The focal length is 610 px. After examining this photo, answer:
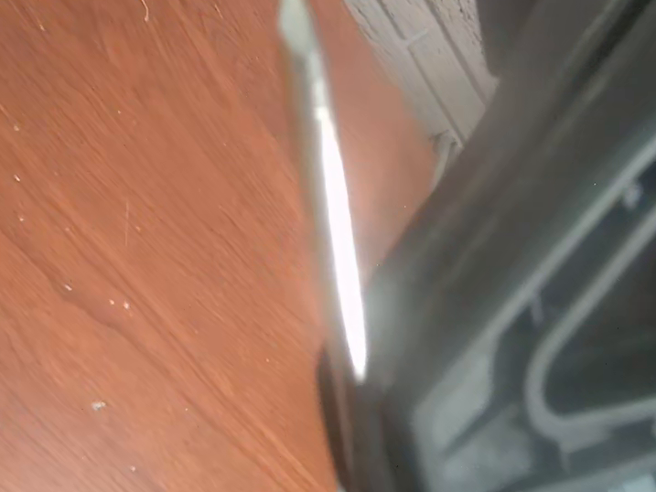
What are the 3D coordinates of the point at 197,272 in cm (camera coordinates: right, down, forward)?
(-7.0, 1.2, 34.2)

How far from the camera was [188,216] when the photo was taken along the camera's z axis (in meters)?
0.346

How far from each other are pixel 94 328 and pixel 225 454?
0.092 metres

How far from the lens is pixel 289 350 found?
1.254 ft

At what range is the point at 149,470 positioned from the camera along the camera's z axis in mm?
291

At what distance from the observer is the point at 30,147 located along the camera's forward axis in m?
0.284

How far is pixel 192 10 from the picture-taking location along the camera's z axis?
393 mm

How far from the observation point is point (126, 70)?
339 mm

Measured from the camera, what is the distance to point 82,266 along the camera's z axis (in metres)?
0.291

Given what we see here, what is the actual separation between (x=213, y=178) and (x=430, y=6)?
0.322m

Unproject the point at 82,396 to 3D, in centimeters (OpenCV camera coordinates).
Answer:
(-10.4, 5.9, 27.6)

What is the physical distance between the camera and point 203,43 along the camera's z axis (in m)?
0.393

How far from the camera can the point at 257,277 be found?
377mm

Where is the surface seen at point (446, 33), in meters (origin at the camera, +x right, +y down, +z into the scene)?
(0.118, -0.198, 0.586)
